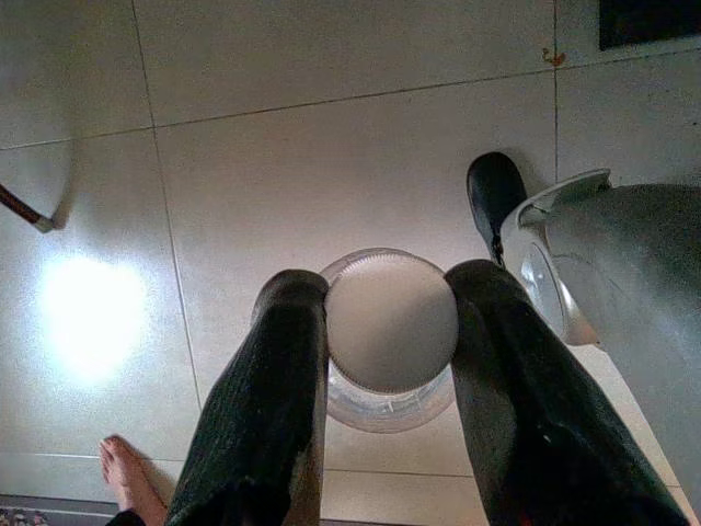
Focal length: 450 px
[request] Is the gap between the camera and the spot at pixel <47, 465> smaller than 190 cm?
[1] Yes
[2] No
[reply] 1
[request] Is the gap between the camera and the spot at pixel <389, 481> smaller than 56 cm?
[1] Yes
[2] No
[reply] 2
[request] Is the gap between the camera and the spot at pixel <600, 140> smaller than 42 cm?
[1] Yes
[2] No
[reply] 2
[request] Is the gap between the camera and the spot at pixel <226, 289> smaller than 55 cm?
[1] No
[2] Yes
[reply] 1
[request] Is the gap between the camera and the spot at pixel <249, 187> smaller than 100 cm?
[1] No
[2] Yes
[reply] 2
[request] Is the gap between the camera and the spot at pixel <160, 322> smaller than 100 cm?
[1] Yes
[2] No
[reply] 1
